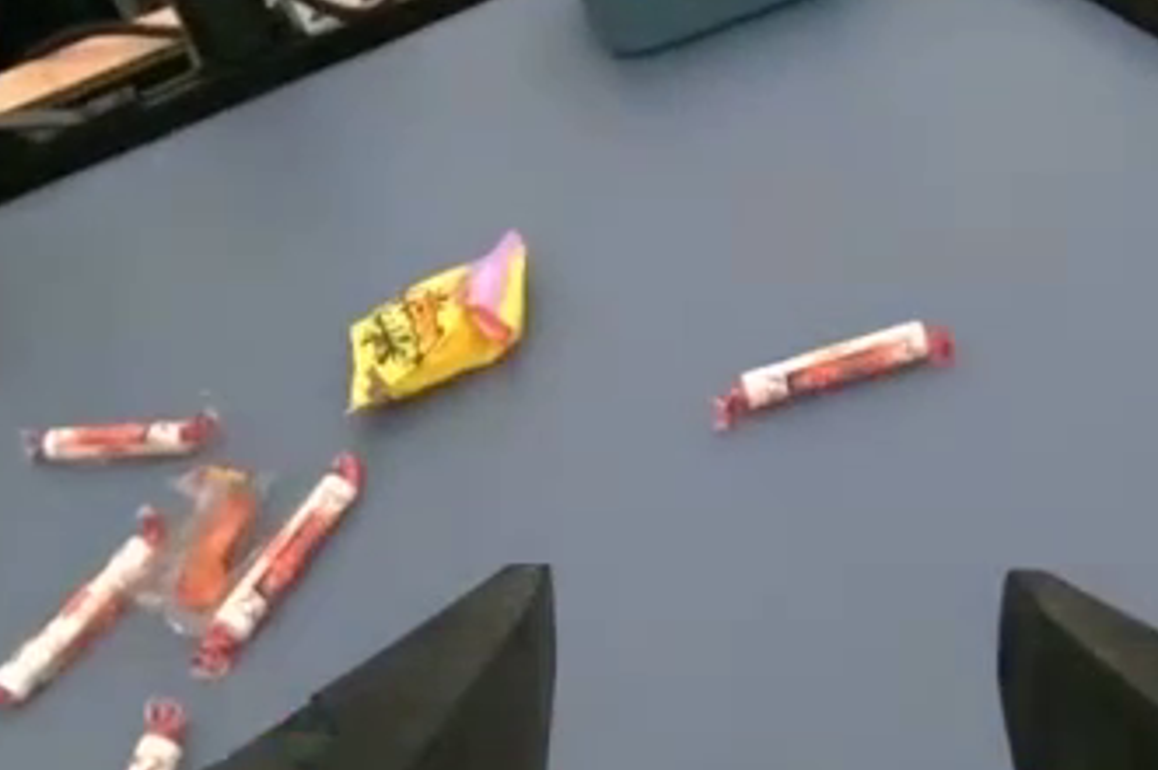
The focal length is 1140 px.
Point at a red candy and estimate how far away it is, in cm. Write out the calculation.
Pixel: (904, 344)
Edge pixels: (716, 405), (947, 335)
Apparent size = sqrt((947 - 716)^2 + (405 - 335)^2) = 241 px
True size: about 8.0 cm
Depth = focal length * true size / apparent size = 1140 * 8.0 / 241 = 37.8 cm
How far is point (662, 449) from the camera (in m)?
0.38
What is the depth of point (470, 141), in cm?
53.9
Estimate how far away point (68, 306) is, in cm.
51.7
